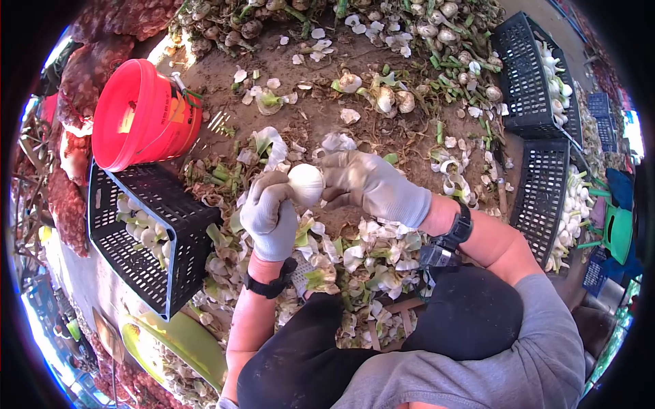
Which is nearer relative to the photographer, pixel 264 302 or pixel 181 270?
pixel 264 302

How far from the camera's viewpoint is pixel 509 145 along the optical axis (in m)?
0.46

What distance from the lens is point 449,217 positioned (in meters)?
0.25

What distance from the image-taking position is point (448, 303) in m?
0.19

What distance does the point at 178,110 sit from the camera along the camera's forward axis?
1.104 feet

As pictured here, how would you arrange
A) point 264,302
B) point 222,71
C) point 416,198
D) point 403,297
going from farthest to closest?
point 403,297, point 222,71, point 264,302, point 416,198

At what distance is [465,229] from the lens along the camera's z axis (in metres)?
0.25

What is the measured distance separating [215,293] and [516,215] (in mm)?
982

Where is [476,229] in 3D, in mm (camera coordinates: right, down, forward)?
(209, 24, 246)

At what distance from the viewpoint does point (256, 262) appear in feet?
0.92

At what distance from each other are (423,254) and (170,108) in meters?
0.55

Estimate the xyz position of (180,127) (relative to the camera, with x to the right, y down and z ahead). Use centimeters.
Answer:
(-35.0, -20.0, 36.8)

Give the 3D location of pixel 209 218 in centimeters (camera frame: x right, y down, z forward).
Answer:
(-27.8, 1.5, 42.6)

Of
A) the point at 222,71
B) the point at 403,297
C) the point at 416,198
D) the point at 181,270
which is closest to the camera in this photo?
the point at 416,198

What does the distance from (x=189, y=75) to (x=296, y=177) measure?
524mm

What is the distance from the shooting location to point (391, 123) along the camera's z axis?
0.46m

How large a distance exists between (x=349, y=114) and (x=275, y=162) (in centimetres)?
20.9

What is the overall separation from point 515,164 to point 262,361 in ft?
2.65

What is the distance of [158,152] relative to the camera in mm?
354

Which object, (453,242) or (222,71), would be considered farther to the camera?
(222,71)

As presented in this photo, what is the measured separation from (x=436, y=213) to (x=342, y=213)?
300mm

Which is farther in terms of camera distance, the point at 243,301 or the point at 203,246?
the point at 203,246

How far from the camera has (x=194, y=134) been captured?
0.45m
